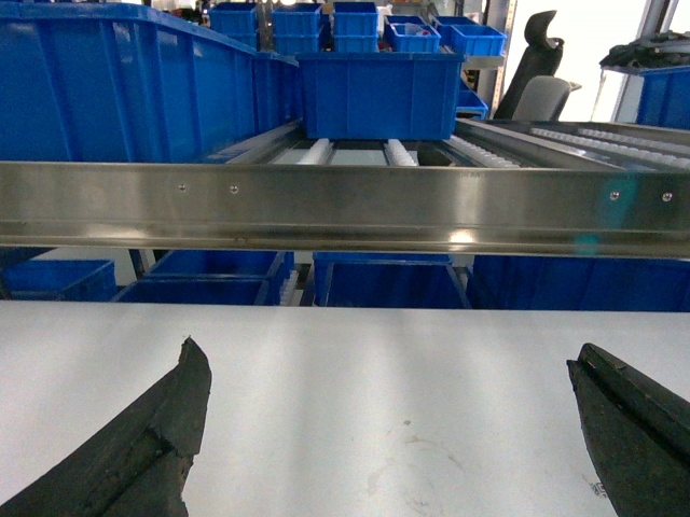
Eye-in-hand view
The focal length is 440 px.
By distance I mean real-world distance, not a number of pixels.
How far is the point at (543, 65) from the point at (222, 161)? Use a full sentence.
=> The Euclidean distance from the point at (543, 65) to the point at (222, 161) measures 5.4 feet.
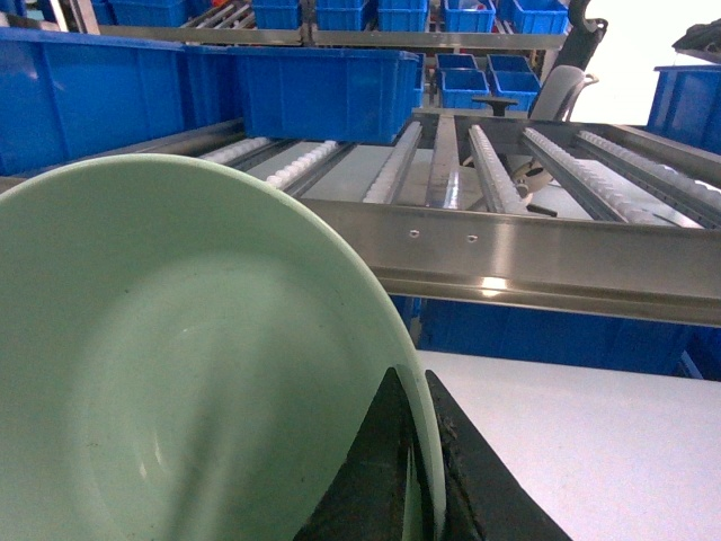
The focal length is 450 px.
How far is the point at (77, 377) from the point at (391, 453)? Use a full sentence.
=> The Euclidean distance from the point at (77, 377) to the point at (391, 453) measures 0.3 feet.
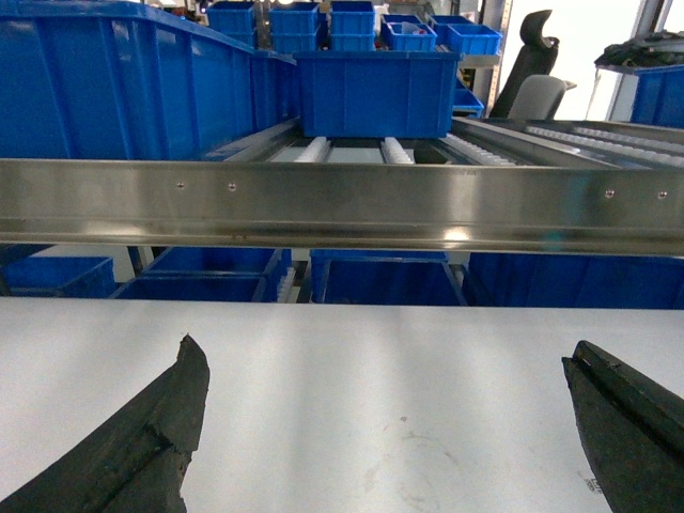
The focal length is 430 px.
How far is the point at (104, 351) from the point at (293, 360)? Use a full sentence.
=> The Euclidean distance from the point at (104, 351) to the point at (293, 360) measures 0.7 feet.
